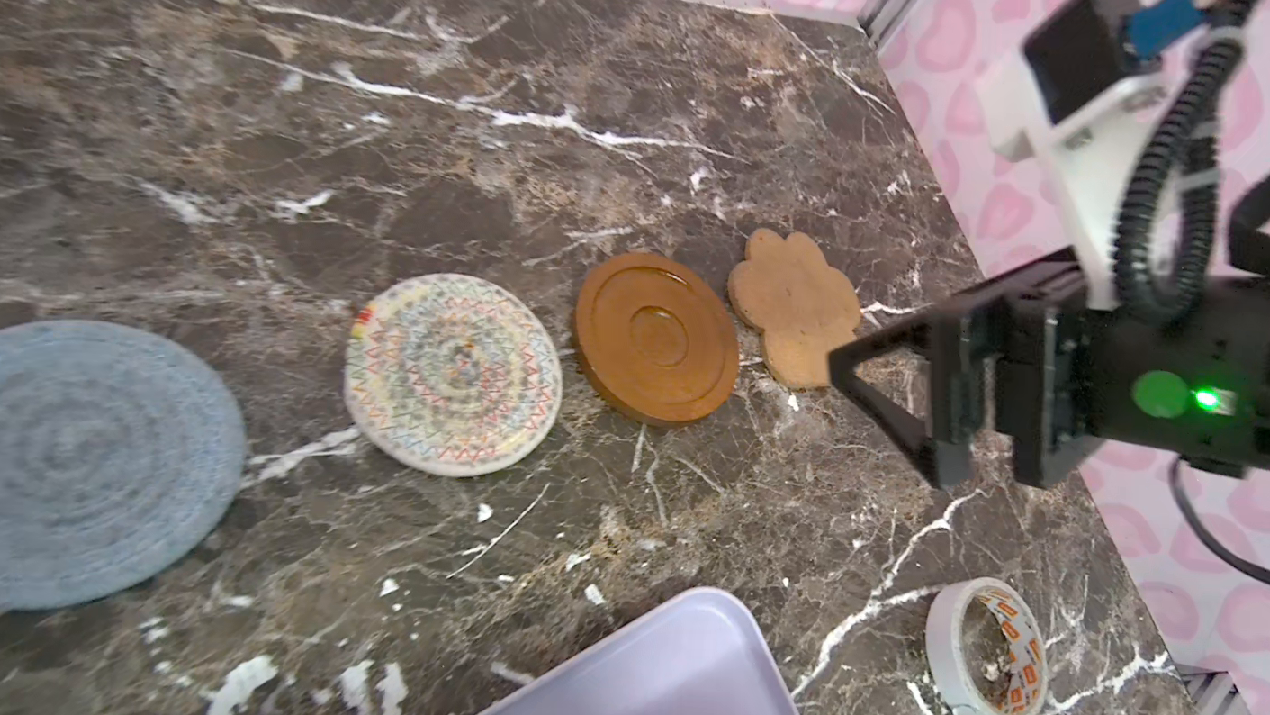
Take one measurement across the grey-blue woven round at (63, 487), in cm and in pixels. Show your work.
True size ≈ 10.8 cm
Edge pixels: (63, 321), (63, 606)
Size in pixels = 606 − 321 = 285 px
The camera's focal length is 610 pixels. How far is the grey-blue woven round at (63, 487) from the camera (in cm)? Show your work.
Distance = focal length × true size / size in pixels = 610 × 10.8 / 285 = 23.1 cm
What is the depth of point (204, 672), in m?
0.237
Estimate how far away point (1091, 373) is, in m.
0.212
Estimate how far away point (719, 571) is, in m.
0.357
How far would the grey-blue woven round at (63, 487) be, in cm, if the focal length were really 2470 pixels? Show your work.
Distance = focal length × true size / size in pixels = 2470 × 10.8 / 285 = 93.6 cm
